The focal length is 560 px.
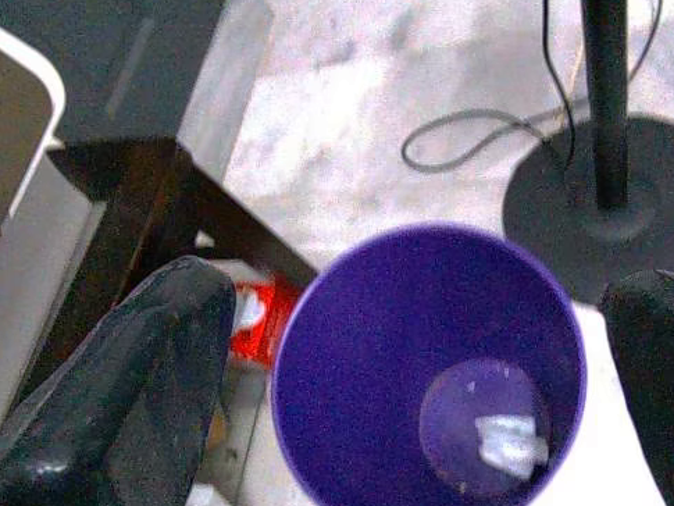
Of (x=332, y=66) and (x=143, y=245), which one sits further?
(x=332, y=66)

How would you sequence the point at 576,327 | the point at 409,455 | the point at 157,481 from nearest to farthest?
the point at 157,481 < the point at 576,327 < the point at 409,455

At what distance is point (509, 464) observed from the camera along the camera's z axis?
2.136ft

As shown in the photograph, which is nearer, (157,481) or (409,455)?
(157,481)

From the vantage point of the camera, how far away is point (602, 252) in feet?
2.350

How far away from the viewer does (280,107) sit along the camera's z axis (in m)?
1.113

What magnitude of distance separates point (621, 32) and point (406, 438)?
50.6cm

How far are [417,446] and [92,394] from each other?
704 millimetres

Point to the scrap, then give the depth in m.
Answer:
[507,444], 0.664 m

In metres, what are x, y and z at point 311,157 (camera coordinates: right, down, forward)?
(-0.044, -0.170, 1.028)

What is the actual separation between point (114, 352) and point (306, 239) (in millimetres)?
891

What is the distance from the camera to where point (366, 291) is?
0.556 m

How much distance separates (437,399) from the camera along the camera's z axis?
28.97 inches

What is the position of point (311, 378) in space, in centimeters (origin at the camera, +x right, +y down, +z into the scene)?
(-2.4, 12.1, 54.5)

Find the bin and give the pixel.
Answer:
(375, 381)

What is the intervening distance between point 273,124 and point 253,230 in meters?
0.526

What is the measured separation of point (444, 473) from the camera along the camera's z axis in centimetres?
69.7

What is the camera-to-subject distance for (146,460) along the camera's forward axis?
0.069 meters

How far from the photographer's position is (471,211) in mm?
847
